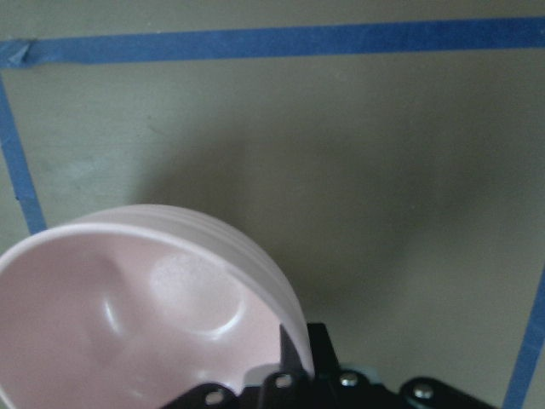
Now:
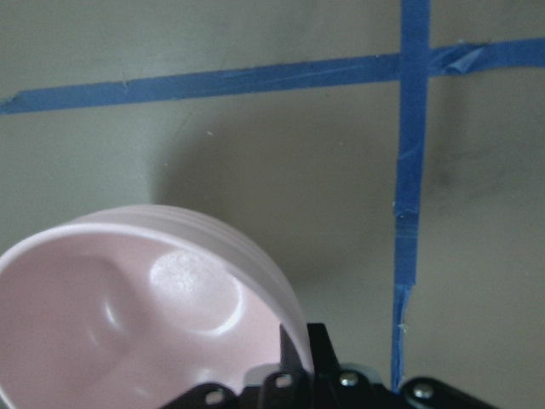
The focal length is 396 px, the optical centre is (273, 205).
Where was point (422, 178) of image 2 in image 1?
[27, 164]
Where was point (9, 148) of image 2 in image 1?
out of view
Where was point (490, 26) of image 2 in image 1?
[32, 25]
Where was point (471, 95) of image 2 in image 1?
[39, 87]
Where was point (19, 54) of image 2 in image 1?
out of view
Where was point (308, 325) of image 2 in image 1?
on the gripper
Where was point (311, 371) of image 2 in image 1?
on the gripper
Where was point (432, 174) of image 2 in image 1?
[33, 160]
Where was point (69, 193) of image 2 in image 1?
out of view
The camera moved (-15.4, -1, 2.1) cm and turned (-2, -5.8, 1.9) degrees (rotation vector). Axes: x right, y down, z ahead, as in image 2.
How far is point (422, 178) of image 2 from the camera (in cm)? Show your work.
Same point in image 1: (27, 164)
Lens distortion: small
Corrected for the turn = (27, 164) rotated by (2, 5.8, -1.9) degrees = (77, 160)
Parallax in x = 77 - 422 = -345 px
Pixels from centre = 77 - 273 = -196 px
Depth = (focal length * move right - pixels from centre * move ahead) / parallax = (396 * (-15.4) - (-196) * 2.1) / (-345) = (-6098.4 - (-411.6)) / (-345) = -5686.8 / (-345) = 16.5 cm
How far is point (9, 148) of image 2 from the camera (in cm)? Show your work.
Same point in image 1: out of view, so can't triangulate
Estimated depth ~ 19.6 cm
